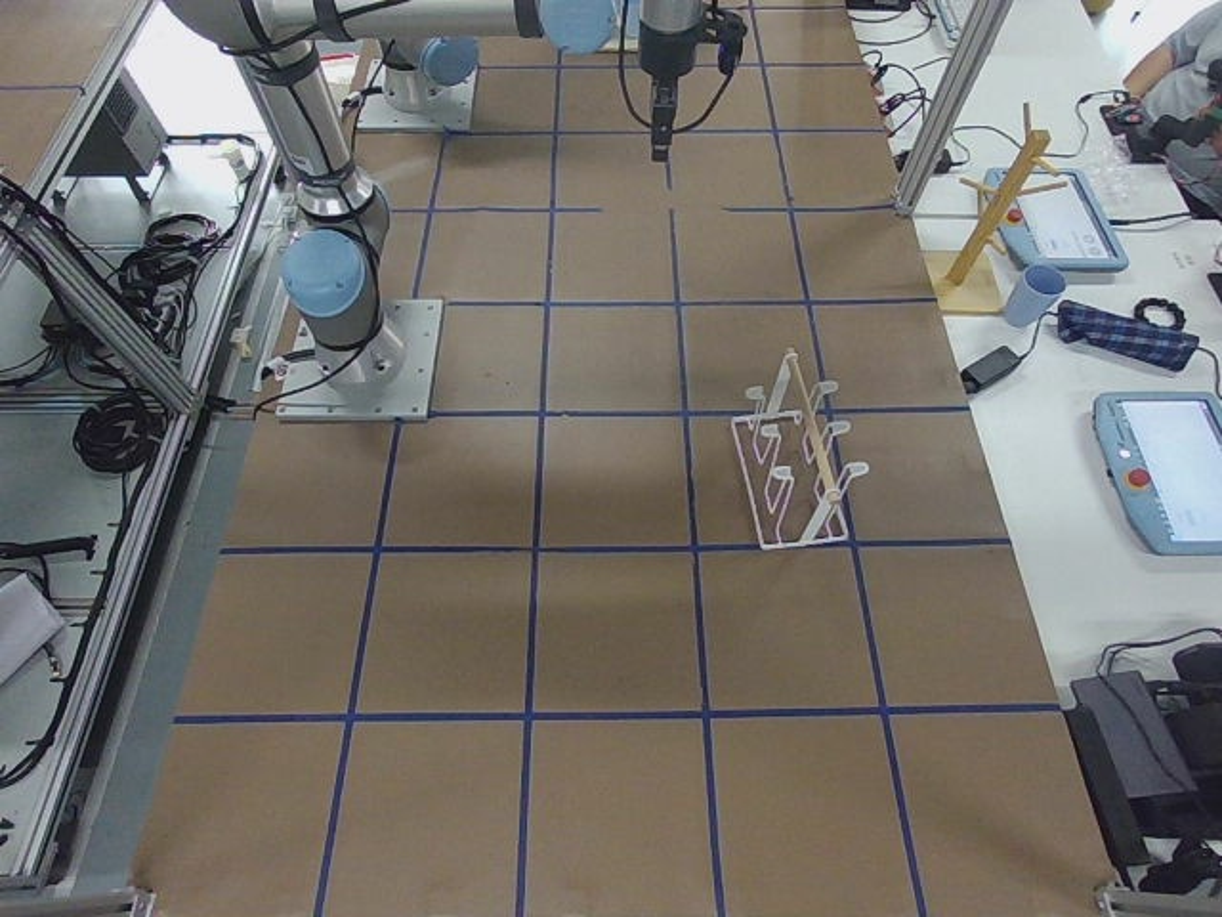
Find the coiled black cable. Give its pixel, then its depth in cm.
(111, 436), 193.9 cm
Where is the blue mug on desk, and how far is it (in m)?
(1037, 289), 1.297 m
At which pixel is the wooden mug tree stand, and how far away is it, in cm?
(959, 281), 139.7 cm
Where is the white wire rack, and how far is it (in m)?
(797, 480), 1.110 m
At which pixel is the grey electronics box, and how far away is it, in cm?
(128, 138), 220.0 cm
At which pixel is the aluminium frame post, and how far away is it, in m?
(980, 37), 1.103 m
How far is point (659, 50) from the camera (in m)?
0.854
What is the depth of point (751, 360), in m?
1.227
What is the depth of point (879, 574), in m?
1.033
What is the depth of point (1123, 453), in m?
1.181
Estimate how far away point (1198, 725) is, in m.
0.903
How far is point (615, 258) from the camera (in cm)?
135.0
